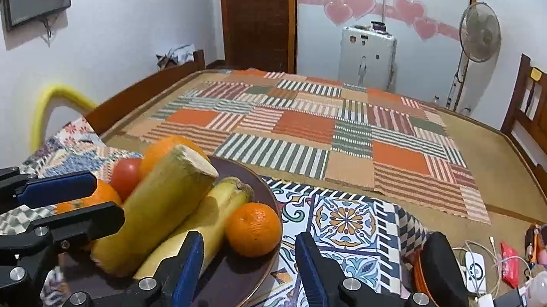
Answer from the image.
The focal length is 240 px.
<question>Suppose the fingers open to 60 mm. Is the small mandarin too wide to slip between them?
Options: Yes | No</question>
<answer>No</answer>
<question>If someone slid the dark brown plate near (239, 283) over to the small mandarin, would it travel up or down in the frame?
Options: down | up</question>
<answer>up</answer>
<question>On the screen, which way vertically is the banana from the dark brown plate near (239, 283)? Up or down?
Options: up | down</question>
<answer>up</answer>
